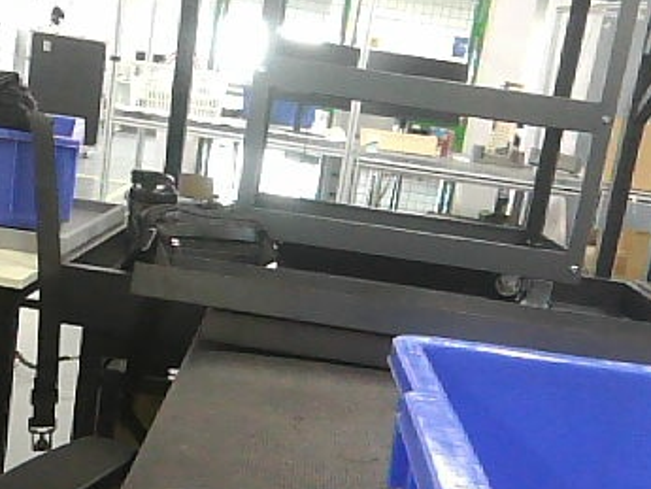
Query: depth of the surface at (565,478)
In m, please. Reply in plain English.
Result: Seen from the camera, the surface at (565,478) lies at a depth of 0.572 m.
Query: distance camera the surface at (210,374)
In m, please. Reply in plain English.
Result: Along the camera's viewing axis, the surface at (210,374) is 1.027 m out.
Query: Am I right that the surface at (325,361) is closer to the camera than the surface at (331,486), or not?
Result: no
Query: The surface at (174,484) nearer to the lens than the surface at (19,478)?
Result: yes
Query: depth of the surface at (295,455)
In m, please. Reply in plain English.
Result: The surface at (295,455) appears at a camera distance of 0.817 m.
